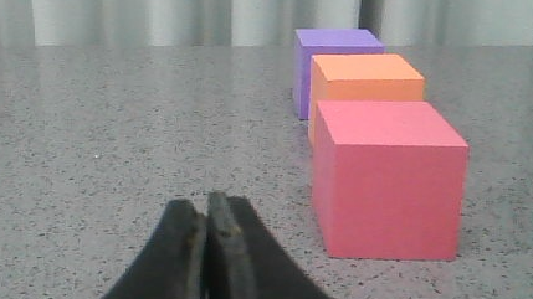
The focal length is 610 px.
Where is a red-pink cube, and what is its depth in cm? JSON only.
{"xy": [390, 158], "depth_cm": 27.5}
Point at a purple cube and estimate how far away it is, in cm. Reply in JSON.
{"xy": [312, 41], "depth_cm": 46.7}
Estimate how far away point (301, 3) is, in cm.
71.6
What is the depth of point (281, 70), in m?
0.61
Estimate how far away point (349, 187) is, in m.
0.28
